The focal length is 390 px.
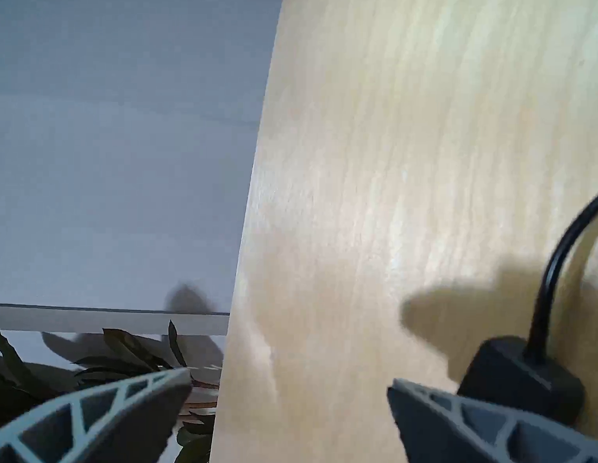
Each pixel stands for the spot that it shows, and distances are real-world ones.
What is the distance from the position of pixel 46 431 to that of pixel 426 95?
6.22 inches

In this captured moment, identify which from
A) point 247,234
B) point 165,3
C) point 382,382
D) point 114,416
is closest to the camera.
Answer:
point 114,416

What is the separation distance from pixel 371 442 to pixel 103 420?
123 millimetres

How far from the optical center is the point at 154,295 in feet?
4.891

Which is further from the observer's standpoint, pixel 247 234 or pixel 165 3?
pixel 165 3

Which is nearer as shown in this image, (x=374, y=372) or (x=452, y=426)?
(x=452, y=426)

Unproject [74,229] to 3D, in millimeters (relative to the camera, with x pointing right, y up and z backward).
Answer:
(-819, 16, -1346)

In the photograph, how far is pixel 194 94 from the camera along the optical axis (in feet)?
4.024

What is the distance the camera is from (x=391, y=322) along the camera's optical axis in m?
0.153

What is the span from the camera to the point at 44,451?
6.6 centimetres

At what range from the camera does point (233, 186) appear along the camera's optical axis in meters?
1.483

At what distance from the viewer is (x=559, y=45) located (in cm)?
9.5

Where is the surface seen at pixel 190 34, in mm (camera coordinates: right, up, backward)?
(-336, 617, -1176)

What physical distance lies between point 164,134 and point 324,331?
1.318 meters

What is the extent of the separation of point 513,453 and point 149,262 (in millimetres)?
1521

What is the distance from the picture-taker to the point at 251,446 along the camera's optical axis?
1.078 feet

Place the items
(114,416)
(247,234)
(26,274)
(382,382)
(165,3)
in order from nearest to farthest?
(114,416) → (382,382) → (247,234) → (165,3) → (26,274)

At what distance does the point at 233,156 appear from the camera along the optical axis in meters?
1.453

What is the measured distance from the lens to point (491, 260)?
11.1 centimetres

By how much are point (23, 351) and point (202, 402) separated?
0.659 m

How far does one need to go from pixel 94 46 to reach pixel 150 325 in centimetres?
96.3

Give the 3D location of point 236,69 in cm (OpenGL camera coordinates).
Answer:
(-20.1, 53.0, -124.8)

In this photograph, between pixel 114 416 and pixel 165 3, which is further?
pixel 165 3
